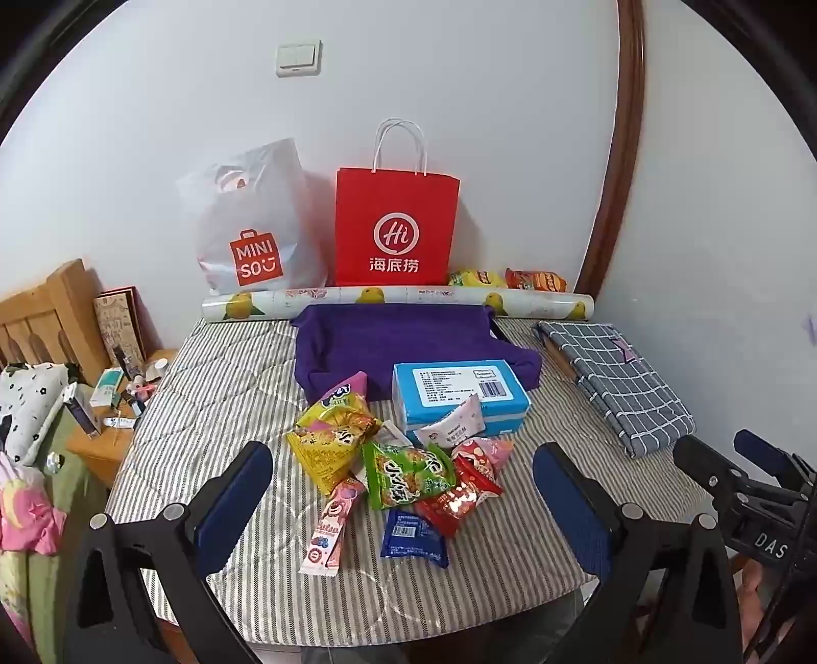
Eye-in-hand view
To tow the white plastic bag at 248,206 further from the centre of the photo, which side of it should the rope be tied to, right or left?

left

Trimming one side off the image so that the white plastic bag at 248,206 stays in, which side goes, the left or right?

right

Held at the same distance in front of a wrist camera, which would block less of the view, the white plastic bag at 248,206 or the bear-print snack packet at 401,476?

the bear-print snack packet

